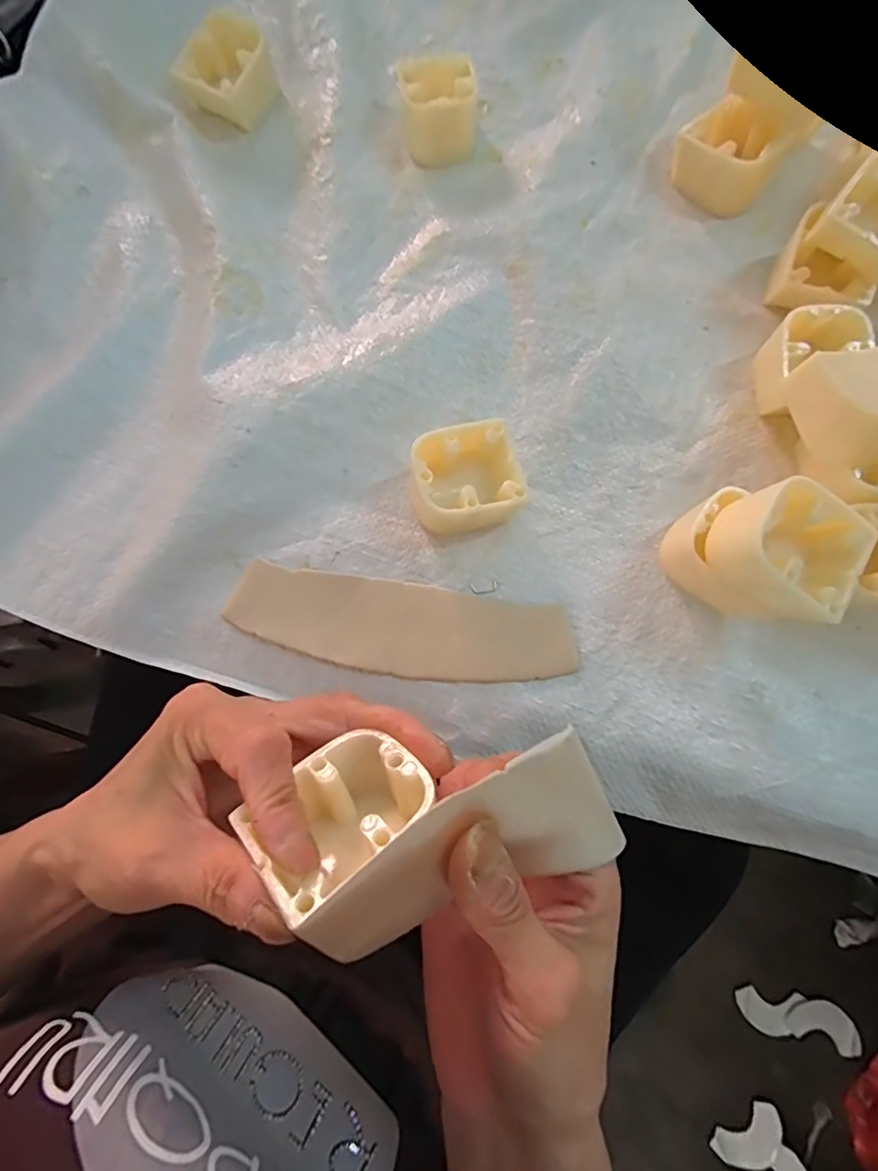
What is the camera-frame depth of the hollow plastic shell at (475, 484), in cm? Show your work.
Opposite edges: (409, 486), (526, 486)
Real size across the view ≈ 6.3 cm
Size in the image = 526 - 409 = 117 px
Focal length ≈ 550 px
Distance = focal length × real size / size in the image = 550 × 6.3 / 117 = 29.6 cm
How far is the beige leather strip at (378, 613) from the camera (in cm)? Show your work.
Opposite edges: (226, 602), (578, 658)
Real size across the view ≈ 19.0 cm
Size in the image = √((578 - 226)² + (658 - 602)²) = 356 px
Distance = focal length × real size / size in the image = 550 × 19.0 / 356 = 29.4 cm
